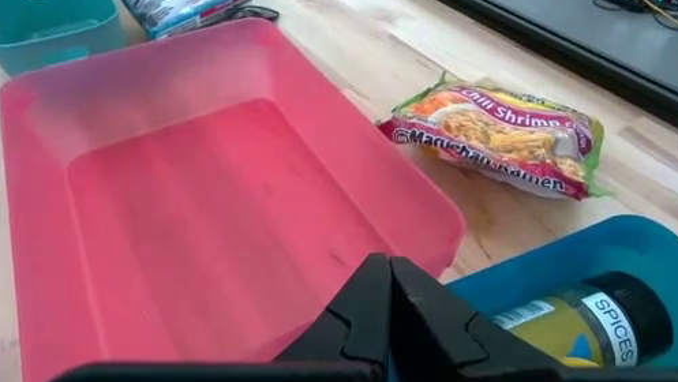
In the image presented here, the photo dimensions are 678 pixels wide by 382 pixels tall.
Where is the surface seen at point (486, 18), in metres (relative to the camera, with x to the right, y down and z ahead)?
(0.160, -0.187, 0.480)

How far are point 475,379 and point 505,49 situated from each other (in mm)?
455

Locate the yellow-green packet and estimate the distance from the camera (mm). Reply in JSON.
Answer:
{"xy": [498, 135], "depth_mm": 287}

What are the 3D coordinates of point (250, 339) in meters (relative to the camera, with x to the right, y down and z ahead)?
(-0.048, 0.080, 0.239)

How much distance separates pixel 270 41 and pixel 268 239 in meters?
0.16

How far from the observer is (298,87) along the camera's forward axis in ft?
1.08

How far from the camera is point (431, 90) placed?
0.34m

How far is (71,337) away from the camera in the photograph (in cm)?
21.1

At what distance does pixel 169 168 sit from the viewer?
0.33 m

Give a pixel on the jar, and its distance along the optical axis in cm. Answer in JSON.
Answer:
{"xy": [594, 322], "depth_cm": 19.1}

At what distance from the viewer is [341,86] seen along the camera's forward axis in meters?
0.40

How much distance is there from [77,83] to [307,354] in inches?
12.86

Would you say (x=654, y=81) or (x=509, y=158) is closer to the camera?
(x=509, y=158)

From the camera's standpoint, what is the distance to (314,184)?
12.52 inches

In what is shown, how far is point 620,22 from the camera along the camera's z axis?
2402mm

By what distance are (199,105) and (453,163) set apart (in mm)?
210

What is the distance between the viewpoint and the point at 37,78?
0.986 ft

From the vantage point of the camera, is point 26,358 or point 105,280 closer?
point 26,358

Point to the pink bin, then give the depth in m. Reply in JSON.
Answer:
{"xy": [213, 210], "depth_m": 0.303}

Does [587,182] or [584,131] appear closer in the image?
[587,182]
